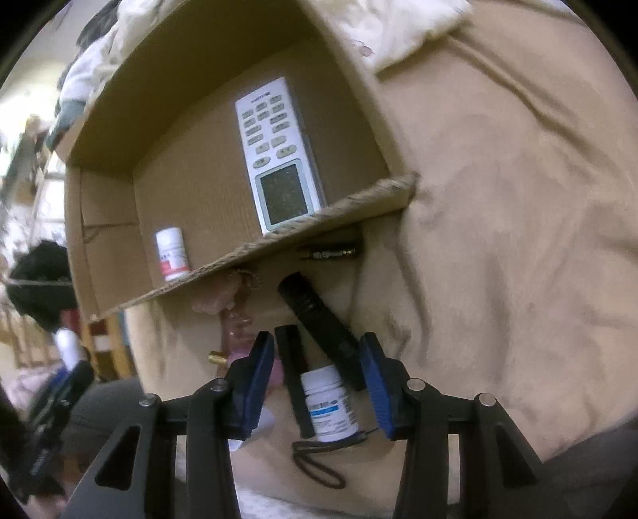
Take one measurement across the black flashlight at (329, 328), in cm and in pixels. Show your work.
Real size ≈ 2.2 cm
Endpoints: (314, 341), (341, 320)
Size in the image = √((341 − 314)² + (341 − 320)²) = 34 px
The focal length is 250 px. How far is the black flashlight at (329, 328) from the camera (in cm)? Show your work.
Distance = focal length × real size ÷ size in the image = 250 × 2.2 ÷ 34 = 16.2 cm
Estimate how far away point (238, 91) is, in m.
0.17
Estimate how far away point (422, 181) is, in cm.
13.1
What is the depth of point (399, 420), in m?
0.06
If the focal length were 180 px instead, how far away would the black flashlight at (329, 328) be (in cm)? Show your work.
Distance = focal length × real size ÷ size in the image = 180 × 2.2 ÷ 34 = 11.6 cm
